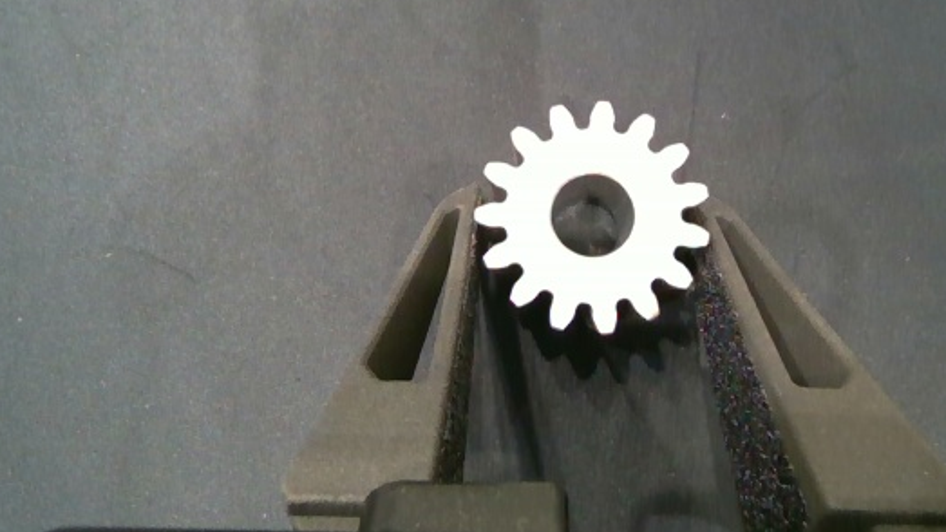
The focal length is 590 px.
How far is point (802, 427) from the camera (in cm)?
7.2
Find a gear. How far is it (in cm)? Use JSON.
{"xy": [592, 169], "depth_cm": 11.1}
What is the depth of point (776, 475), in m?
0.075
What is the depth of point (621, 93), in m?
0.137
